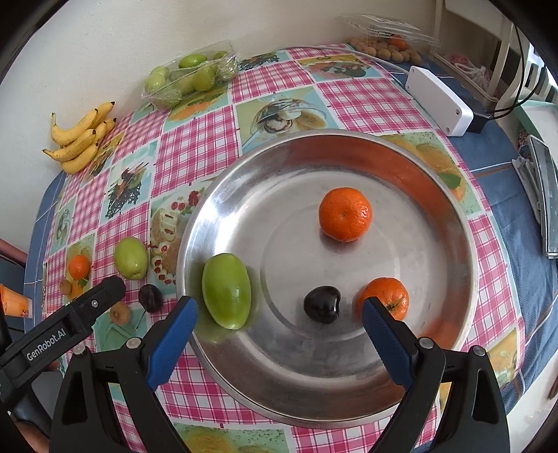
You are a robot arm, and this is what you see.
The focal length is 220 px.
- Depth check: is point (400, 223) in front of point (295, 192) from the camera's point of view?
= Yep
- what depth is point (352, 269) at
In centimetres, please. Just the number.
= 16
- Distance from point (295, 192) to point (400, 223), in centimetres? Just the number.
= 10
